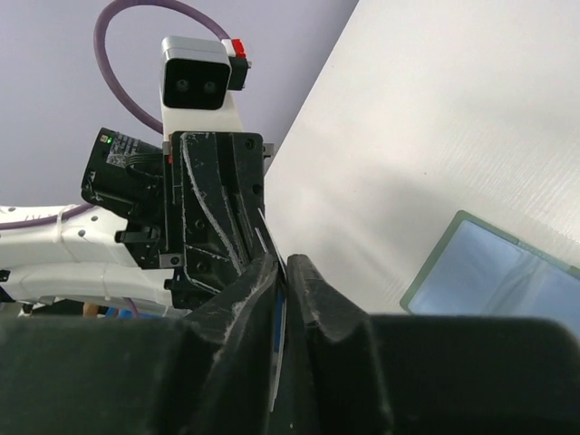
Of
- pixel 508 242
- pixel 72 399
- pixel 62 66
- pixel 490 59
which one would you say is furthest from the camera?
pixel 62 66

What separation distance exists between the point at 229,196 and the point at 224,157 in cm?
3.0

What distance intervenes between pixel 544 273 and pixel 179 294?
0.369 meters

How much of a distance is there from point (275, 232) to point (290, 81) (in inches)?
12.79

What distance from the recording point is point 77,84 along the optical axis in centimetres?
60.6

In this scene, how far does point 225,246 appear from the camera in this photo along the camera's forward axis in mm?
225

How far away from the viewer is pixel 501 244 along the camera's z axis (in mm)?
272

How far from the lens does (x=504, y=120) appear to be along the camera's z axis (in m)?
0.306

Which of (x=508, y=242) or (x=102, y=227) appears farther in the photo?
(x=102, y=227)

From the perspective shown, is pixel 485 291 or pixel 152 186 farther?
pixel 152 186

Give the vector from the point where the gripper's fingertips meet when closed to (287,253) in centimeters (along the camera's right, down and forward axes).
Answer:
(0.3, 3.9, 38.3)

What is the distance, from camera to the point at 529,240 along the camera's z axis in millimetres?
257

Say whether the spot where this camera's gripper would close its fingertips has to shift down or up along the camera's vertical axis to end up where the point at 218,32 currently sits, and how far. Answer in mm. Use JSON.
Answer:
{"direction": "up", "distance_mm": 148}

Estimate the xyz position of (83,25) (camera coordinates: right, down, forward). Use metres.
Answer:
(-0.332, -0.307, 0.572)

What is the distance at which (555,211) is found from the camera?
9.81 inches

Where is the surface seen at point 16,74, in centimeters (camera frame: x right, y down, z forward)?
(-44.2, -22.8, 57.4)

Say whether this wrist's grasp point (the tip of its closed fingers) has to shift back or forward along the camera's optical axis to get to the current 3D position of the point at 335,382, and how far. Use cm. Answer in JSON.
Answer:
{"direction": "back", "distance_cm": 10.7}

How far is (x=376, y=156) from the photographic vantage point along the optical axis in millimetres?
435

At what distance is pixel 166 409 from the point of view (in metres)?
0.029

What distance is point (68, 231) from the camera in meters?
0.360

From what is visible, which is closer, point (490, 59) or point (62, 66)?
point (490, 59)

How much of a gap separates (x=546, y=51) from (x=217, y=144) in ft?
0.933

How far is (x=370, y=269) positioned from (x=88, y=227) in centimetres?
29.5

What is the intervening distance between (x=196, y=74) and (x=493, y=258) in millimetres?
256

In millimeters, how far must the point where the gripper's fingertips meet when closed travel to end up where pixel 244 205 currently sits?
82

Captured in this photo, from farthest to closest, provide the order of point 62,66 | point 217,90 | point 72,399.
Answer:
point 62,66, point 217,90, point 72,399

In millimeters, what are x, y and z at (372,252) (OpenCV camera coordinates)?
(93, 41, 387)
